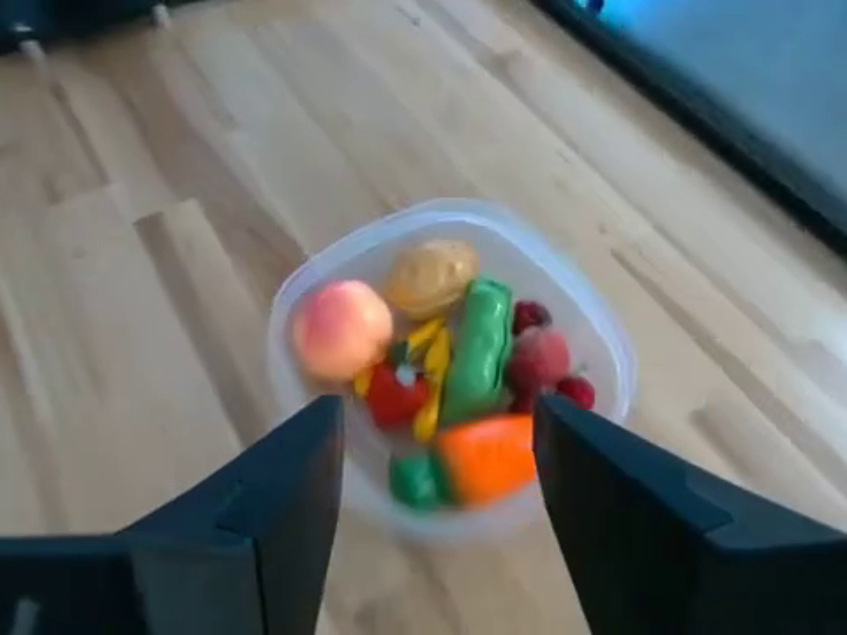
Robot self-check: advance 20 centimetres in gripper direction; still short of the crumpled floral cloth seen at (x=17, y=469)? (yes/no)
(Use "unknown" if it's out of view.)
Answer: unknown
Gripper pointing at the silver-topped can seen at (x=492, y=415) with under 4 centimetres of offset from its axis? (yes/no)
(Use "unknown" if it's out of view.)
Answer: unknown
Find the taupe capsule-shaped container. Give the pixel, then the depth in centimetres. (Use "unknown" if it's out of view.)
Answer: unknown
